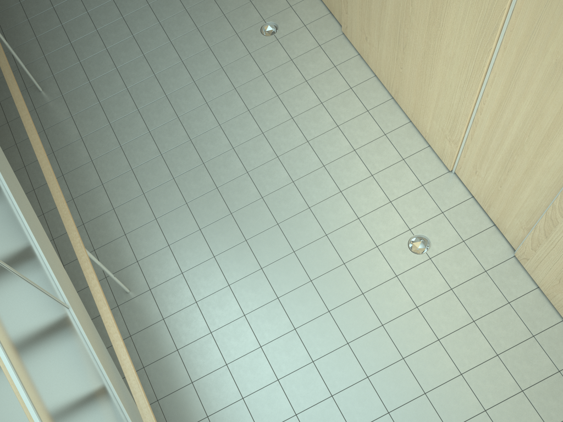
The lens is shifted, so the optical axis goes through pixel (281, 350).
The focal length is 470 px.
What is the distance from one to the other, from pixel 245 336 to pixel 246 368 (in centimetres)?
28

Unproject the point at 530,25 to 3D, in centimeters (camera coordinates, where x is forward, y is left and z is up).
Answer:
(268, -143, 187)

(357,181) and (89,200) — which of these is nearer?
(357,181)

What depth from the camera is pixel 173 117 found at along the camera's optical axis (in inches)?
185

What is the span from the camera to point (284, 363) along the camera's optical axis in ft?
12.6

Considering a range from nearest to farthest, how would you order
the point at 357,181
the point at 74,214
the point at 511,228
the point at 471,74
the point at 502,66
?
the point at 502,66, the point at 471,74, the point at 511,228, the point at 357,181, the point at 74,214

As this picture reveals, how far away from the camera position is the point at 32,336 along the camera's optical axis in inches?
89.6

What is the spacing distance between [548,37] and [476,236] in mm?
1568

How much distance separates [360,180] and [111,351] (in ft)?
8.84

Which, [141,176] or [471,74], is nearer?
[471,74]

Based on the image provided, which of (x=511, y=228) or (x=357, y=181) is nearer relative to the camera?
(x=511, y=228)

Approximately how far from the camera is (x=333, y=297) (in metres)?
3.96

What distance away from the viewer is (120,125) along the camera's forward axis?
4763mm

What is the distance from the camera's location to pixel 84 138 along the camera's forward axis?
477 centimetres

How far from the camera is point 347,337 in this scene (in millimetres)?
3843

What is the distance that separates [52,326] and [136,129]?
303cm

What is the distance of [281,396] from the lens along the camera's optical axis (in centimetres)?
377

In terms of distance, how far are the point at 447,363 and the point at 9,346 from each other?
2995 millimetres

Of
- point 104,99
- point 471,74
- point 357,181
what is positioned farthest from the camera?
point 104,99

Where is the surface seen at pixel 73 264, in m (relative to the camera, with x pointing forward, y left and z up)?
(4.36, 1.94, 0.80)

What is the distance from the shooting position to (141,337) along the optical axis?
4.07m

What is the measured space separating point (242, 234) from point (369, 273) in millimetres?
1202

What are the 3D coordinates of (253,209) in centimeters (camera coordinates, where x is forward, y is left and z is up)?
(430, 26, 130)
